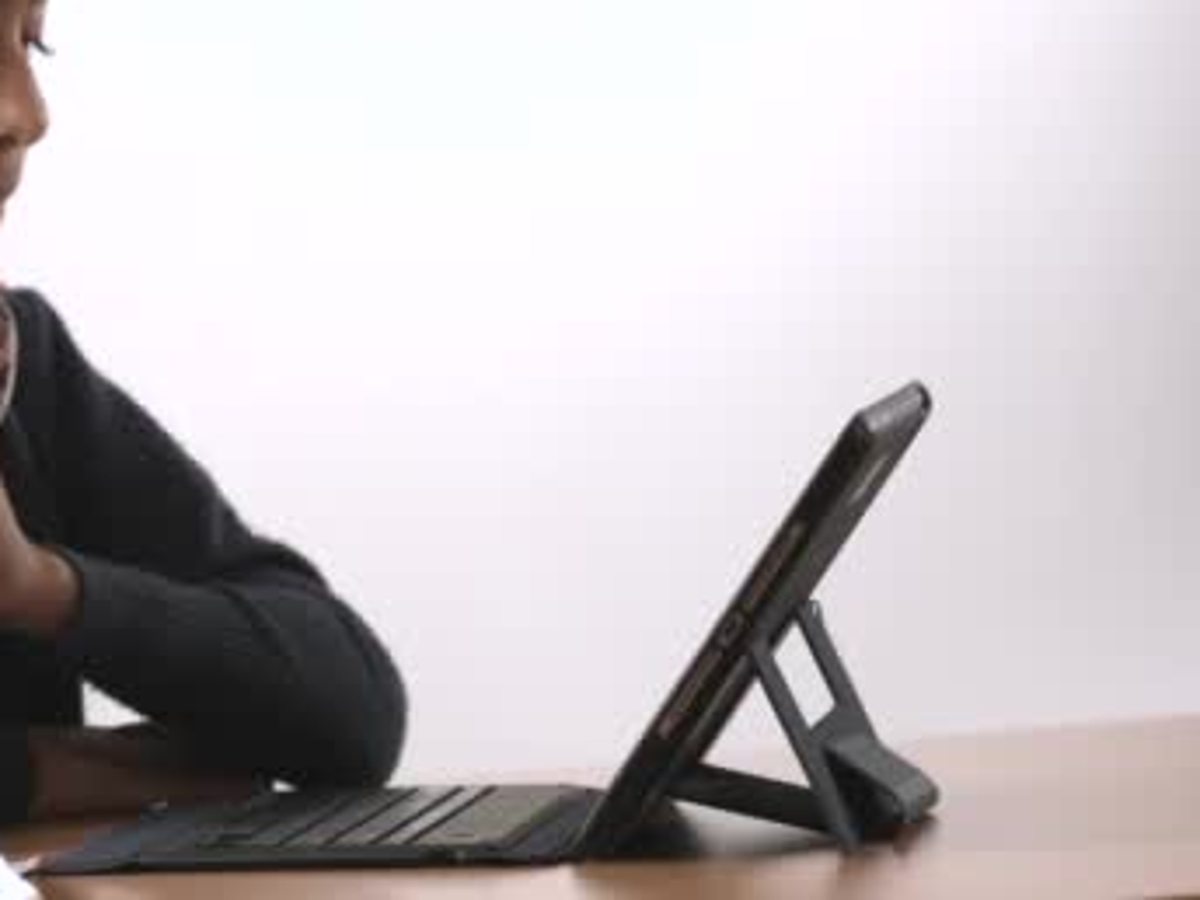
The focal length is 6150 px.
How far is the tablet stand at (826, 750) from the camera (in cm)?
212.3
